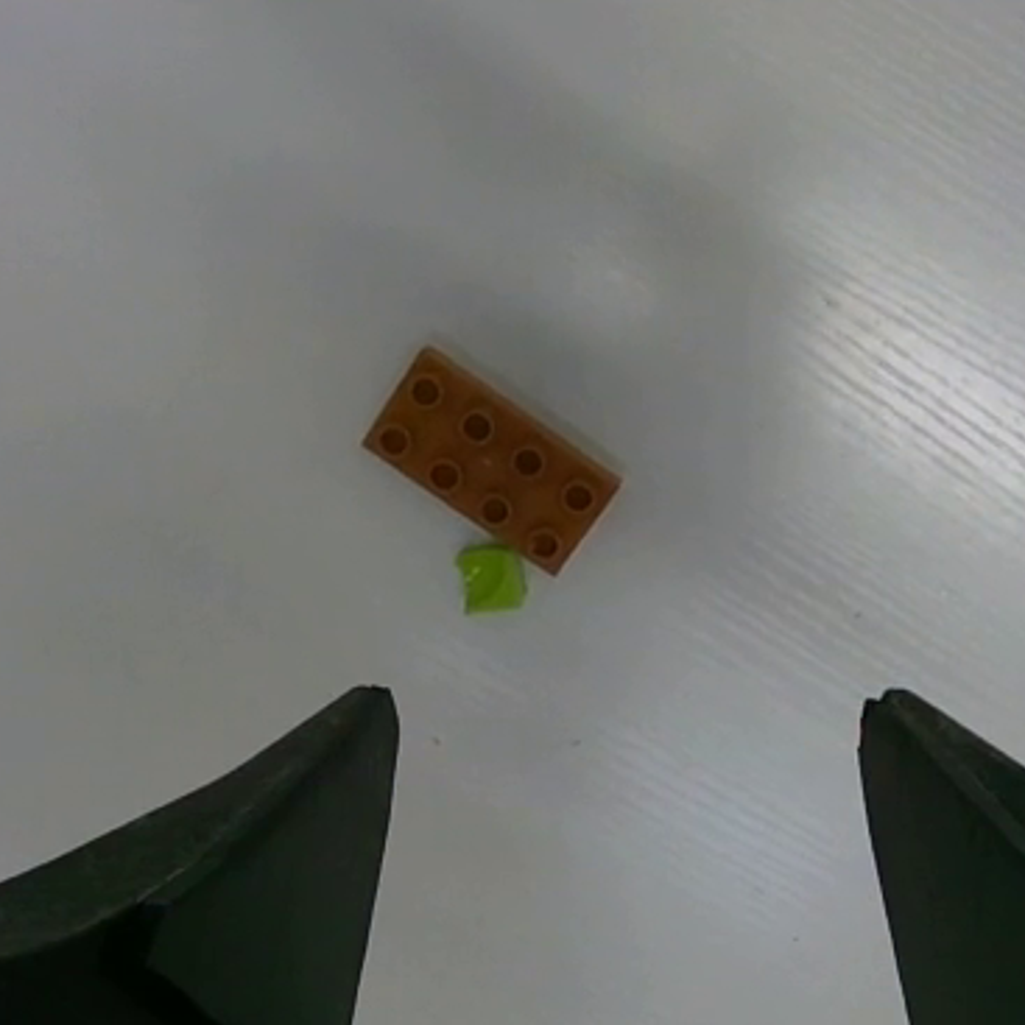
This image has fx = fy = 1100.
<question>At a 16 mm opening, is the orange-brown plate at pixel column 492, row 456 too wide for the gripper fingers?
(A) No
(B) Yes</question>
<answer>(B) Yes</answer>
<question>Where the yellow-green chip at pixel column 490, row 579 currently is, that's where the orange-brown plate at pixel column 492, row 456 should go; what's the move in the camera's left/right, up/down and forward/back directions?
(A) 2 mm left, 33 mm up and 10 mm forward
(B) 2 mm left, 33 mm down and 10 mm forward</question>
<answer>(B) 2 mm left, 33 mm down and 10 mm forward</answer>
